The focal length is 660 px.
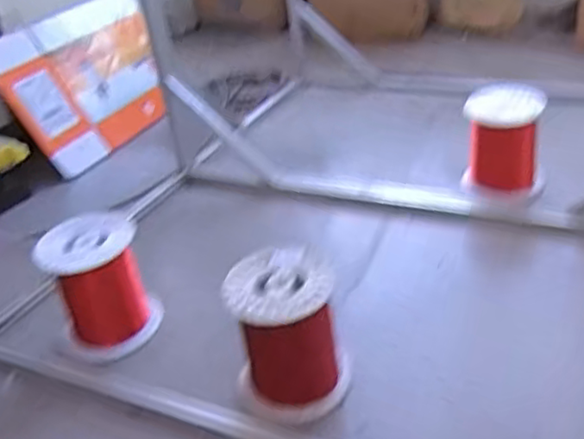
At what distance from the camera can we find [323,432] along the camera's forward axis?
1149mm

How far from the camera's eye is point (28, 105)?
79.78 inches

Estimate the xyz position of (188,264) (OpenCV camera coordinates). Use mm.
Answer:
(-267, 115, 1717)

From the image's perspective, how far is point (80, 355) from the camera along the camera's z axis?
1.42 meters

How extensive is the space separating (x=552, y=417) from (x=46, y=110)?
5.519 ft

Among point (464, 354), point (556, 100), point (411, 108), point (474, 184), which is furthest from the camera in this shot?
point (556, 100)

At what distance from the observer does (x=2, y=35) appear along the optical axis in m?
2.13

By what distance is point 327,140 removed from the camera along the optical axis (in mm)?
2105

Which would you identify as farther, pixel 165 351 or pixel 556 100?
pixel 556 100

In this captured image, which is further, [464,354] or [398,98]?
[398,98]

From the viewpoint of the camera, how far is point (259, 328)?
1.15 metres

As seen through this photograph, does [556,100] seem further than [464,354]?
Yes

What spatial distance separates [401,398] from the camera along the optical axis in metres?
1.20

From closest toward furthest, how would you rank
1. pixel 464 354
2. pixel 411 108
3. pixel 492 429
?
1. pixel 492 429
2. pixel 464 354
3. pixel 411 108

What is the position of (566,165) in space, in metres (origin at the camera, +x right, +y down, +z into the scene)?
(1.134, -0.225, 2.700)

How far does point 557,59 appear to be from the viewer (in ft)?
8.43

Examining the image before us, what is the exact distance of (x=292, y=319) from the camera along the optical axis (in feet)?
3.62

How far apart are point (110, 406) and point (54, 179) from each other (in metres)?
1.06

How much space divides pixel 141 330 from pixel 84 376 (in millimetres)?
149

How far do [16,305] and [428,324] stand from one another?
3.027ft

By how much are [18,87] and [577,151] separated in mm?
2109

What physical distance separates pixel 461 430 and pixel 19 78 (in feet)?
5.33

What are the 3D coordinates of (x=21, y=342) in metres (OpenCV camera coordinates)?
(-0.590, 0.268, 1.468)
